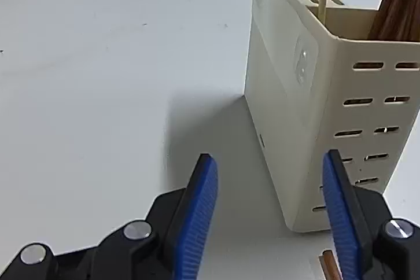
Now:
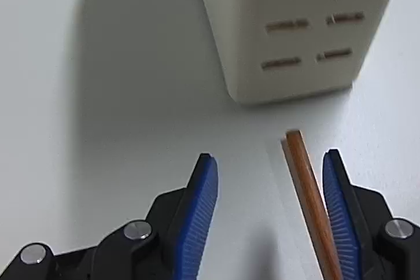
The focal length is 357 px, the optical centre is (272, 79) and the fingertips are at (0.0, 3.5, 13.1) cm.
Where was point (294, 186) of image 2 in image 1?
out of view
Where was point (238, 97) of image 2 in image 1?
[293, 228]
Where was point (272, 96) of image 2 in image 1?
[317, 228]
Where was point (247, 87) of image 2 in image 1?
[301, 221]
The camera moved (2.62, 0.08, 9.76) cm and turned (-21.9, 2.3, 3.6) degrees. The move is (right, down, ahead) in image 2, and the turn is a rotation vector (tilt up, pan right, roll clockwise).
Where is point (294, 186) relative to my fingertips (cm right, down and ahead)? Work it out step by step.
In image 1: out of view, so can't triangulate
Depth ≈ 16.6 cm
Right of the camera ≈ 1.0 cm
Down from the camera ≈ 5.2 cm
Offset = (right, down, depth) - fingertips = (1.0, 5.2, 16.6) - (0.0, 3.5, 13.1) = (1.0, 1.7, 3.5) cm
Would closing now pinch that exact spot? no
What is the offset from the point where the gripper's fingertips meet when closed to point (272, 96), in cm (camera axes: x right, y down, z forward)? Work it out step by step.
In image 1: (317, 228)
Lens distortion: too large to triangulate
Depth ≈ 18.4 cm
Right of the camera = (x - centre x) * depth / focal length = (272 - 272) * 18.4 / 357 = 0.0 cm
Down from the camera = (y - centre y) * depth / focal length = (96 - 79) * 18.4 / 357 = 0.9 cm
Offset = (right, down, depth) - fingertips = (0.0, 0.9, 18.4) - (0.0, 3.5, 13.1) = (0.0, -2.6, 5.3) cm
Would closing now pinch that exact spot? no
